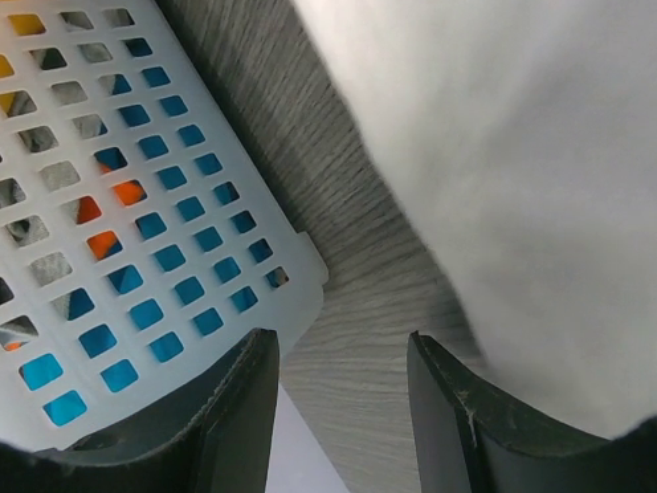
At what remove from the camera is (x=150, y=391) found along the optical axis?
133 mm

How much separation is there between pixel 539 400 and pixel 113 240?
11.9cm

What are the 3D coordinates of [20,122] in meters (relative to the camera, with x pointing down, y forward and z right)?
(-0.031, 0.137, -0.078)

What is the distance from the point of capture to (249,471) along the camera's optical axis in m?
0.105

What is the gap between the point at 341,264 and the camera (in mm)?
179

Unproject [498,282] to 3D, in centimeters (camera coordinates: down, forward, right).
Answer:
(0.9, 12.0, 4.0)

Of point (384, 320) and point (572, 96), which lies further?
point (384, 320)

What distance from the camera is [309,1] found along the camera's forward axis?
12.8 centimetres

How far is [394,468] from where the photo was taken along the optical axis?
23.3 cm

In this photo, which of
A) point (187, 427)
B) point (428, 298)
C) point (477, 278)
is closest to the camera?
point (187, 427)

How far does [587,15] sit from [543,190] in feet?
0.104

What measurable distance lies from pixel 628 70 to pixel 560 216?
0.030m

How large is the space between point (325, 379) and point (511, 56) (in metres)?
0.188

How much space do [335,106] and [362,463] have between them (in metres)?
0.199

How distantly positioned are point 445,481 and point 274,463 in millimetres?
314

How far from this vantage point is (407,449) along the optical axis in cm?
21.0

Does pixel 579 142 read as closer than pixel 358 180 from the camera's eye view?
Yes

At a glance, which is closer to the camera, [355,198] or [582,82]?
[582,82]

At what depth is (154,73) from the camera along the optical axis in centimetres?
16.6

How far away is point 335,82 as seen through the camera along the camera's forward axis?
0.440 ft

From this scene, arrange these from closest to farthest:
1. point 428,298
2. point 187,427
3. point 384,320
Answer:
point 187,427, point 428,298, point 384,320

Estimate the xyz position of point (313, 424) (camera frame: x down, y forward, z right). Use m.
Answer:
(0.107, 0.306, -0.009)

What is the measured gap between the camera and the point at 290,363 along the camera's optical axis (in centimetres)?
27.9
